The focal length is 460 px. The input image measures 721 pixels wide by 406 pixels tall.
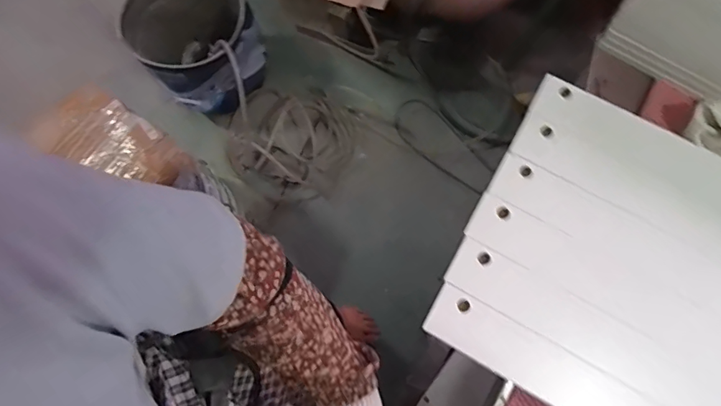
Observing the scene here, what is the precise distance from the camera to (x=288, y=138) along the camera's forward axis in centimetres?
129.6

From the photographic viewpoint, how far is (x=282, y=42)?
51.59 inches

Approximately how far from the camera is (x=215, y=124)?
1.336 metres

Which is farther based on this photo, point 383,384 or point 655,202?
point 383,384

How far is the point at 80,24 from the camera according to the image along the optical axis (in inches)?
58.63

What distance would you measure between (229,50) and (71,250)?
999mm

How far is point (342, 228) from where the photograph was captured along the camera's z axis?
1.297m

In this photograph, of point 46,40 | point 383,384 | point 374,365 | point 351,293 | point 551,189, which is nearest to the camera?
point 374,365

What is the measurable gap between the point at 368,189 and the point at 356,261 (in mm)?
203

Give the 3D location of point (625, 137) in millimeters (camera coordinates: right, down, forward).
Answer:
(328, -83, 586)

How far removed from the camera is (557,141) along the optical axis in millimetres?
578

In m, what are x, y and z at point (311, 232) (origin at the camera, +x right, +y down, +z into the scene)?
(-0.138, 0.080, 1.295)

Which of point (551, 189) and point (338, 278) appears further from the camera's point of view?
point (338, 278)

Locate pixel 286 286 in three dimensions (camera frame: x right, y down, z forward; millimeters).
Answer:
(-67, 75, 424)

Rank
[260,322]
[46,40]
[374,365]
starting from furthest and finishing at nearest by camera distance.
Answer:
[46,40] > [374,365] > [260,322]

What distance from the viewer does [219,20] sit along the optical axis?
124.8 cm

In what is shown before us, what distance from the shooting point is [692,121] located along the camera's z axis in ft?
1.862

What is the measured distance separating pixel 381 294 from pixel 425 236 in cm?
19.7

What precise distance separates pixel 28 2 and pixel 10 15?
77 mm

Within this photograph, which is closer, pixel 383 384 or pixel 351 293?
pixel 383 384

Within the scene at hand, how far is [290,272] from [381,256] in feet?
2.841

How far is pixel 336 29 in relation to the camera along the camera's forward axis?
1308mm

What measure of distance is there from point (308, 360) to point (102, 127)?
24.12 inches
